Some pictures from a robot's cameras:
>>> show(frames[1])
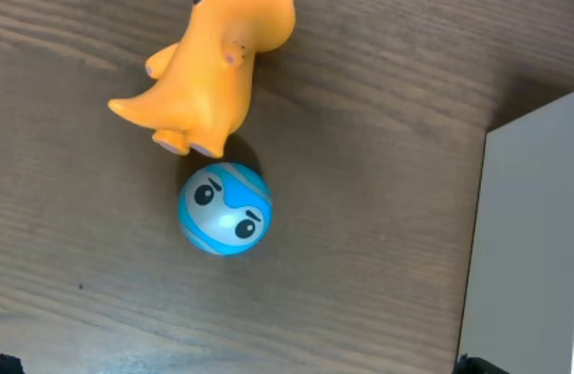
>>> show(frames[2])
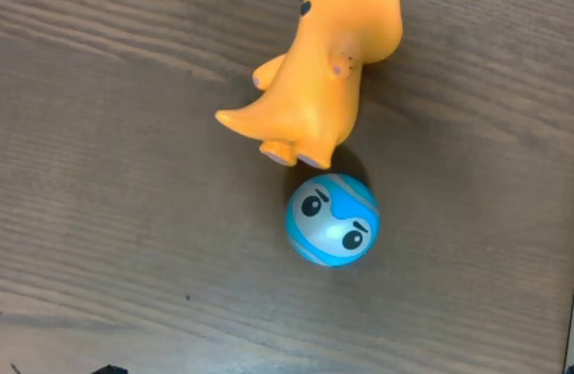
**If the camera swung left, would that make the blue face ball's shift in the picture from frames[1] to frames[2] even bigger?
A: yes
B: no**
A

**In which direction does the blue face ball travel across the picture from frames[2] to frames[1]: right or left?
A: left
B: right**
A

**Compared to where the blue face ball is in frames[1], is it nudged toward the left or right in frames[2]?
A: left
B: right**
B

